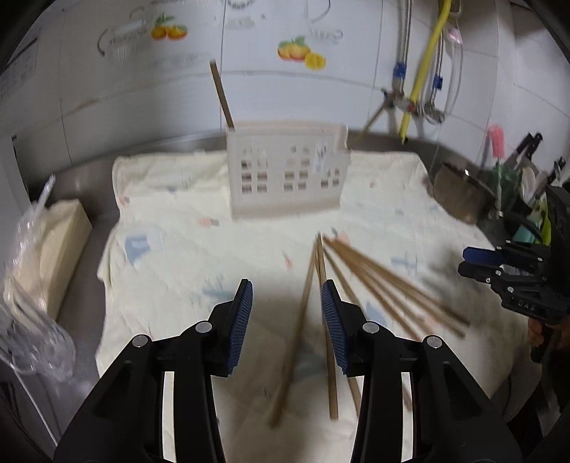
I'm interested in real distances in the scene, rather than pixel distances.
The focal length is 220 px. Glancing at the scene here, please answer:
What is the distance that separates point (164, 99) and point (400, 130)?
553mm

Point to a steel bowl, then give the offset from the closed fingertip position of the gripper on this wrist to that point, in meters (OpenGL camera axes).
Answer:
(459, 192), offset (0.382, 0.117, -0.239)

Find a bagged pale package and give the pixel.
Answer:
(46, 256)

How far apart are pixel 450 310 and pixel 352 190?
306 millimetres

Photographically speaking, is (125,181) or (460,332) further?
(125,181)

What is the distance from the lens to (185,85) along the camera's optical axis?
0.933ft

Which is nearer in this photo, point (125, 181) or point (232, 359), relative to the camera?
point (232, 359)

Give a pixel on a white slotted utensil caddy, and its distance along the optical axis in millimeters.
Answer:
[285,175], 307 millimeters

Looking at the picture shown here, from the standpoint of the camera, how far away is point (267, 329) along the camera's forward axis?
20.6 centimetres

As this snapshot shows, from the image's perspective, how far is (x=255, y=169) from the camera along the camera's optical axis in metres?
0.292

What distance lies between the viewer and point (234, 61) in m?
0.286

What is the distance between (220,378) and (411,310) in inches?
8.84

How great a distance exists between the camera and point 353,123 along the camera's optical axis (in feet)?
1.452

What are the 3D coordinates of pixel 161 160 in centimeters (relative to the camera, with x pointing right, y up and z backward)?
(-20.8, 11.5, -30.9)

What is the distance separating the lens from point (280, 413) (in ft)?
0.454

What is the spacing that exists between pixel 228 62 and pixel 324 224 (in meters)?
0.326

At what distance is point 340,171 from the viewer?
0.338m

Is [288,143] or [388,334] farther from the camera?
[288,143]

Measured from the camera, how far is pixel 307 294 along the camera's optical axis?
244 millimetres

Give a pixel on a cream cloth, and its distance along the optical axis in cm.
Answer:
[170, 249], 27.2 cm

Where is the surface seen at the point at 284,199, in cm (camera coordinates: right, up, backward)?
(-0.4, 4.7, -33.4)
